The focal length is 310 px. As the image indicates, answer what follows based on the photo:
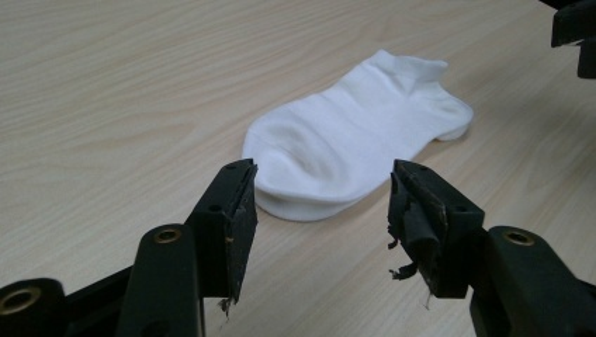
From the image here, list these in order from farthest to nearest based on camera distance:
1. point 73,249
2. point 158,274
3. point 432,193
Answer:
1. point 73,249
2. point 432,193
3. point 158,274

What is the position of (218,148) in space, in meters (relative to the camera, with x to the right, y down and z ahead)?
(-0.050, -0.013, 0.193)

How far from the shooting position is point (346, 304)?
15.0cm

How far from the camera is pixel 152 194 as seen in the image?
0.551ft

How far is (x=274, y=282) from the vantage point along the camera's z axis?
0.15 m

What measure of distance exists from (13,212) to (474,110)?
1.044 ft

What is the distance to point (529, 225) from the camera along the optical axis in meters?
0.20

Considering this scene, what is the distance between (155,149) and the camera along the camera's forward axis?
0.608ft

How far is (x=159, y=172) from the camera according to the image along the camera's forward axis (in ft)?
0.58

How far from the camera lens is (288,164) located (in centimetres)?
17.8

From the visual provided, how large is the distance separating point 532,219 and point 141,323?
23.3 cm

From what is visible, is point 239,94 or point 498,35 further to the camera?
point 498,35

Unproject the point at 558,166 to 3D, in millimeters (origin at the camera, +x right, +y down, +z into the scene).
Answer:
(200, -2, 233)

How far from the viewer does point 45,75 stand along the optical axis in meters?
0.20

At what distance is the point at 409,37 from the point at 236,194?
11.76 inches

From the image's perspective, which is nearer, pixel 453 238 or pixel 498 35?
pixel 453 238

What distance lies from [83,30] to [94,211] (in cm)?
16.6

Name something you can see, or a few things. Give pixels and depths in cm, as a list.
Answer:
- sock (352, 134): 21.1 cm
